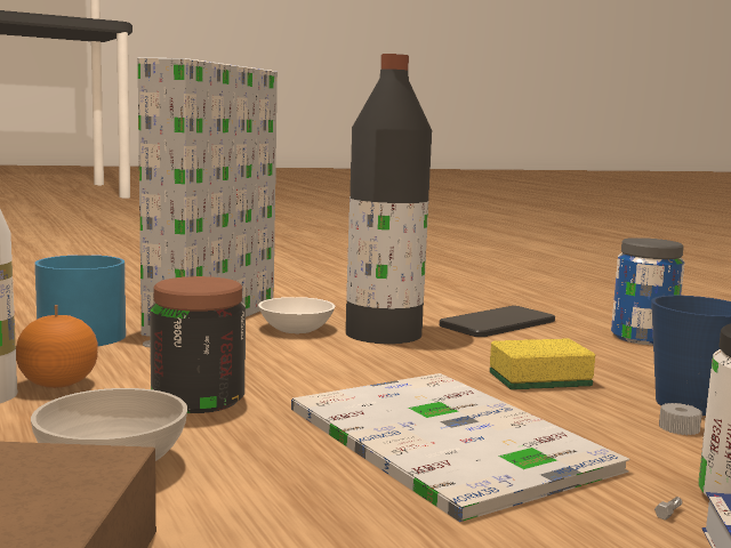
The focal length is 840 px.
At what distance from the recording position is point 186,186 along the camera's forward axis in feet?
2.861

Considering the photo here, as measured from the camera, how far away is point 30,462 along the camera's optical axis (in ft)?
1.504

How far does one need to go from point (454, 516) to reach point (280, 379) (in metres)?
0.300

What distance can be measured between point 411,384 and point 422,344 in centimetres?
17.5

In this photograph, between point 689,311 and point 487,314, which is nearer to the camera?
point 689,311

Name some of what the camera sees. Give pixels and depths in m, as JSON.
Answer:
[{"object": "gear", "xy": [680, 419], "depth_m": 0.674}, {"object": "cup", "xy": [689, 345], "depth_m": 0.707}, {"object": "jar", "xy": [199, 341], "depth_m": 0.674}]

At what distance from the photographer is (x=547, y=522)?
521 millimetres

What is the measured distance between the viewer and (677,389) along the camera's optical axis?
72.4 centimetres

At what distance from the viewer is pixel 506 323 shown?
0.996 m

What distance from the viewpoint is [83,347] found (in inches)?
28.69

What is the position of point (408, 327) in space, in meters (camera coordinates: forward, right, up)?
(0.925, 0.047, -0.059)

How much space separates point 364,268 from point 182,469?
379 mm

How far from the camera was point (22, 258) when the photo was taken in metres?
1.349

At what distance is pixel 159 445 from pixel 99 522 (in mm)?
163

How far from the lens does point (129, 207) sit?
208.4cm

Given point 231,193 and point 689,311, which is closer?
point 689,311

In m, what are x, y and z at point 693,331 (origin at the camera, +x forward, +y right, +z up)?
(0.702, 0.279, -0.049)
